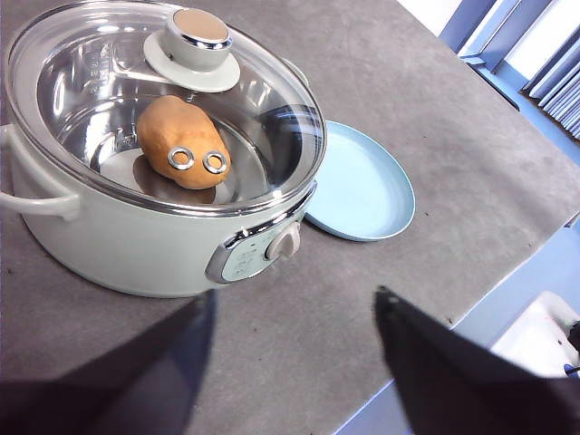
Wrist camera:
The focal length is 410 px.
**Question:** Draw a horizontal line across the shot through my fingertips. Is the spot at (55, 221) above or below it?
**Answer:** In the shot, the spot at (55, 221) is above the fingertips.

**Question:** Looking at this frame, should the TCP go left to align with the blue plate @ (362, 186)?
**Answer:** No.

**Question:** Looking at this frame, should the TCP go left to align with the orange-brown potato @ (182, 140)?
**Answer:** Yes.

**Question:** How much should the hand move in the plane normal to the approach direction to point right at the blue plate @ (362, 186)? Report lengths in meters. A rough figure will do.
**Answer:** The gripper should go 0.09 meters right and 0.08 meters down.

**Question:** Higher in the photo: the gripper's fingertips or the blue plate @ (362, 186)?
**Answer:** In the photo, the blue plate @ (362, 186) appears higher than the gripper's fingertips.

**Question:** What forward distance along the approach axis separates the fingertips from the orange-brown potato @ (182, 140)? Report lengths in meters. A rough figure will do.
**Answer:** About 0.24 meters, forward only.

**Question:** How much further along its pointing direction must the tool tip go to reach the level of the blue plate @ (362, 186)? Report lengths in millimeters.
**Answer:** That'd be 425 millimeters.

